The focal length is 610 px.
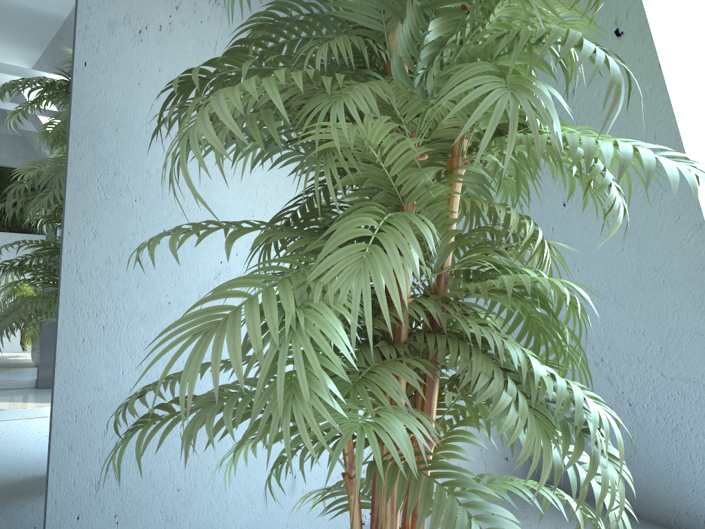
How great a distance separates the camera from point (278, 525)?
2165mm

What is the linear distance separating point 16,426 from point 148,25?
4.04 ft

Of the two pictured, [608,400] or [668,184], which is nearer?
[668,184]

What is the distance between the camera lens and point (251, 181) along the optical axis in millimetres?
2080

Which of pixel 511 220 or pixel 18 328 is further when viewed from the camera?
pixel 18 328

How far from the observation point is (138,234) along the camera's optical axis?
186 centimetres

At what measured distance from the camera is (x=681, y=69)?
1.55 metres

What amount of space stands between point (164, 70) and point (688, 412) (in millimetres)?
2057

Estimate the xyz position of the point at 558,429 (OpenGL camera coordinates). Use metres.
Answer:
(0.43, -0.35, -1.29)

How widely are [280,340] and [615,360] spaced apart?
180 centimetres

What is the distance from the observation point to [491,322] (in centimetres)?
129

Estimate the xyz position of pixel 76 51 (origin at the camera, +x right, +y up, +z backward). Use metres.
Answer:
(-0.79, 0.61, -1.75)

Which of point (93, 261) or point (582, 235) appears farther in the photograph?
point (582, 235)

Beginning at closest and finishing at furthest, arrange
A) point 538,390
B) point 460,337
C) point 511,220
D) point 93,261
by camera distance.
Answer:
point 538,390 < point 460,337 < point 511,220 < point 93,261

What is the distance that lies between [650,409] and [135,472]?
177 centimetres

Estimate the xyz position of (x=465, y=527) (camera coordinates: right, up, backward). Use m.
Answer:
(0.16, -0.37, -0.86)

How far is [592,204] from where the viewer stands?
1865mm

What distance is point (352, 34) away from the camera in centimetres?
113

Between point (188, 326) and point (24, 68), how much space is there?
1337 millimetres

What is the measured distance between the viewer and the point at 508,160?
70 cm

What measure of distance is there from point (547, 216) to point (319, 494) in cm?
123

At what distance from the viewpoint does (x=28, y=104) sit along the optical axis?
1.69 meters

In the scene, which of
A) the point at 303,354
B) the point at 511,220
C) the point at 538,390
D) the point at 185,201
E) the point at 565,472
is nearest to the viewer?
the point at 303,354
